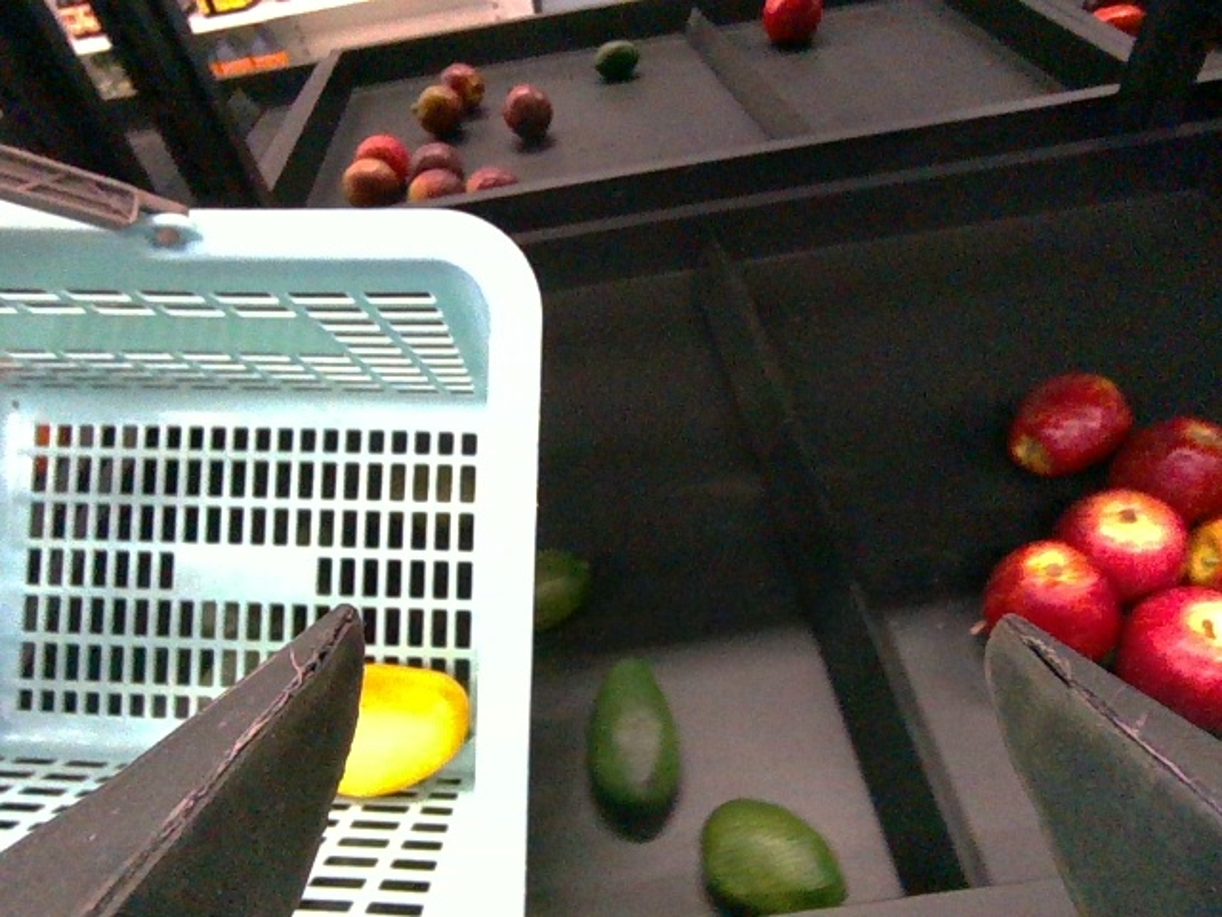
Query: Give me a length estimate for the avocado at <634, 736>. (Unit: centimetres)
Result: 10.1 centimetres
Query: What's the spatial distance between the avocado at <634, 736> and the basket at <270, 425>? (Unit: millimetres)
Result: 289 millimetres
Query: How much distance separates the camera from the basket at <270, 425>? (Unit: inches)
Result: 17.6 inches
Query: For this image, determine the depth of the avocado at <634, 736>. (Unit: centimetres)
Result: 46.9 centimetres
